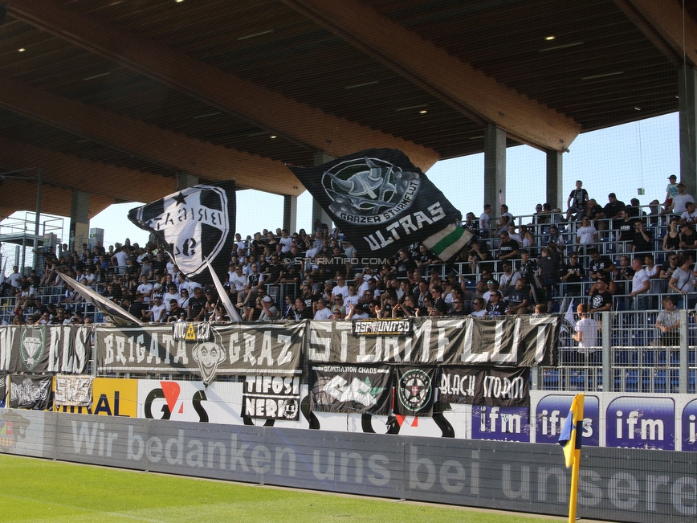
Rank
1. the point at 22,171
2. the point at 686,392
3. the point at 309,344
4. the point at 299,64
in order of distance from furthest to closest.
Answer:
the point at 22,171 > the point at 299,64 > the point at 309,344 > the point at 686,392

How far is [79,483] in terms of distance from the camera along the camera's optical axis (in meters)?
11.7

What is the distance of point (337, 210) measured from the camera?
1551cm

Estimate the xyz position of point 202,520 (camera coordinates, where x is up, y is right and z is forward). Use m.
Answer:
(-2.85, -1.61, 9.08)

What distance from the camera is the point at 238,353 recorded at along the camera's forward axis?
13.9m

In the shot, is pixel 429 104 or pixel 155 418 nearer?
pixel 155 418

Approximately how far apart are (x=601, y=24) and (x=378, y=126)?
9608 mm

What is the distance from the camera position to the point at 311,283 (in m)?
18.3

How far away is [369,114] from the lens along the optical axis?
2656 centimetres

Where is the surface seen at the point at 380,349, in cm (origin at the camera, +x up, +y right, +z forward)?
(-132, 48, 1252)

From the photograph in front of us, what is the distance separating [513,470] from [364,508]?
6.03 ft

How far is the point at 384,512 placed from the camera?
32.0 feet

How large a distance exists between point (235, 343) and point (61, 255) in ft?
59.1

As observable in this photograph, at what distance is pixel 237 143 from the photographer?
3001cm

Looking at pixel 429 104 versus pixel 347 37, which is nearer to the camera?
pixel 347 37

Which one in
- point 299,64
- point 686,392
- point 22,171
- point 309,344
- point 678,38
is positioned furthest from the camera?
point 22,171

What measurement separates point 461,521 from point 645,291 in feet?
21.8

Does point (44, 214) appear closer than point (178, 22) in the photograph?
No

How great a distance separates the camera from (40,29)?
65.7 feet

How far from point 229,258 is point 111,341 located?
278cm

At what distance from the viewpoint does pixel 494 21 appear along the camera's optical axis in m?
19.7

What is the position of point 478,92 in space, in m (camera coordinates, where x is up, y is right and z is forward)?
(4.62, 3.55, 22.68)

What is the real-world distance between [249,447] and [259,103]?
1466 cm
